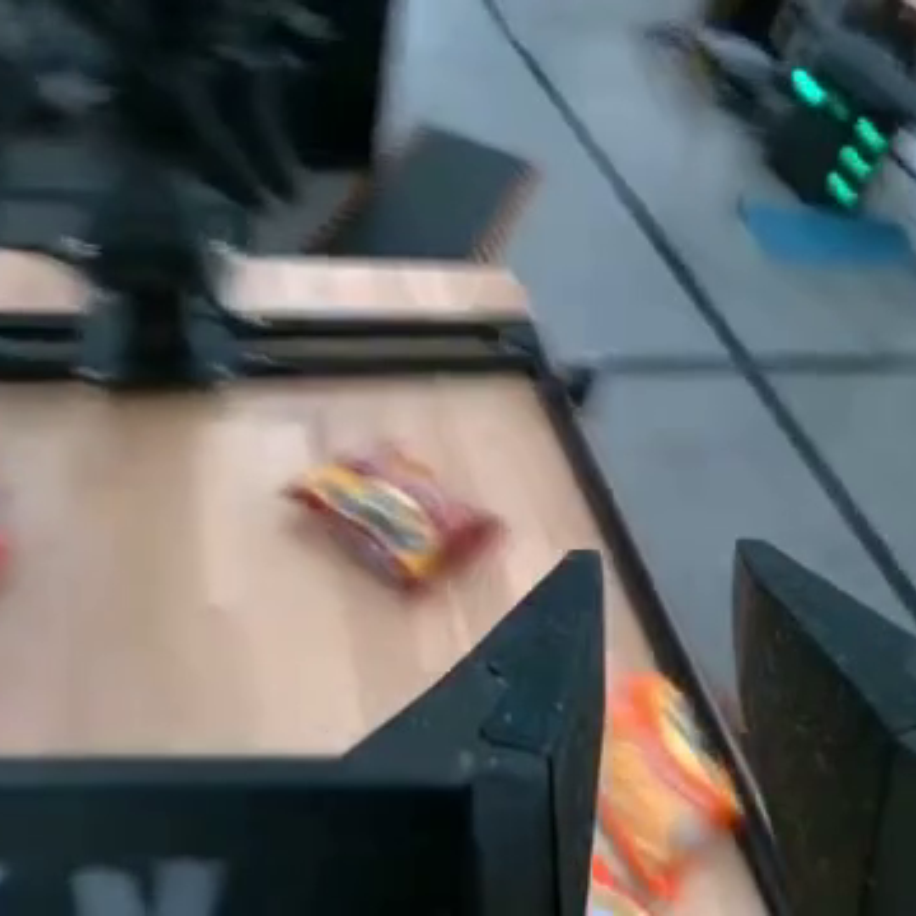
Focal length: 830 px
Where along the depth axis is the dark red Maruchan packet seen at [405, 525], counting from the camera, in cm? roughly 66.1 cm
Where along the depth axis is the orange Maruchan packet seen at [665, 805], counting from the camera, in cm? roughly 56.0 cm
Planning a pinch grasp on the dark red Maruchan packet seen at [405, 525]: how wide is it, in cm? roughly 14.0 cm
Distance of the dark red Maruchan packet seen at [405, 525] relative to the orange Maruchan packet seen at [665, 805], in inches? roughly 11.2 in
